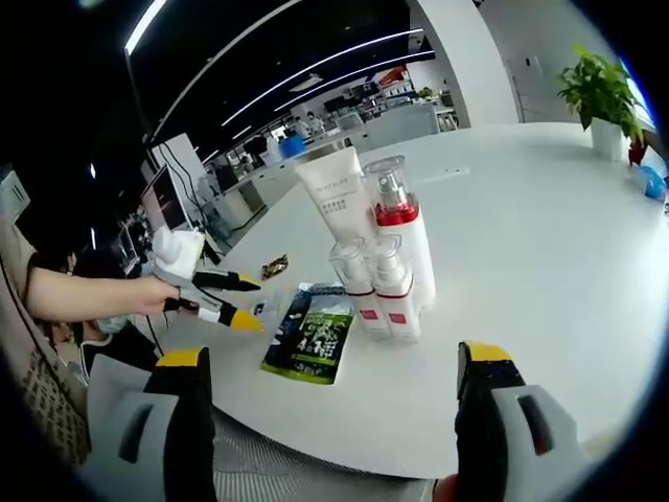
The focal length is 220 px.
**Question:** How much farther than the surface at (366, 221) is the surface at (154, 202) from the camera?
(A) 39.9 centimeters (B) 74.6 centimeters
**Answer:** A

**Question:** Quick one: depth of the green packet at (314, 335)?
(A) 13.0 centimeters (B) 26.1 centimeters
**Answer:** B

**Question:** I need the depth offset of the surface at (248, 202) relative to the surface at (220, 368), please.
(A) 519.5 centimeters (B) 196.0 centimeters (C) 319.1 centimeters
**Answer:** C

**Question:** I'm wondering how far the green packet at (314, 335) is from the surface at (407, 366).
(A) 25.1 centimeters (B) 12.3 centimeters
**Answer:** B

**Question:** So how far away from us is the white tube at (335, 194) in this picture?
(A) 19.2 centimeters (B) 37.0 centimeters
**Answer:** A

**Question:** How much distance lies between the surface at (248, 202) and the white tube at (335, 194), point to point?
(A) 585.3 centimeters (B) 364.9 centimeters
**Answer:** B

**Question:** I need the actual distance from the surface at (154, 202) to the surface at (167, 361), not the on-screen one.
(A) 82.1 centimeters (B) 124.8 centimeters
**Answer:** A

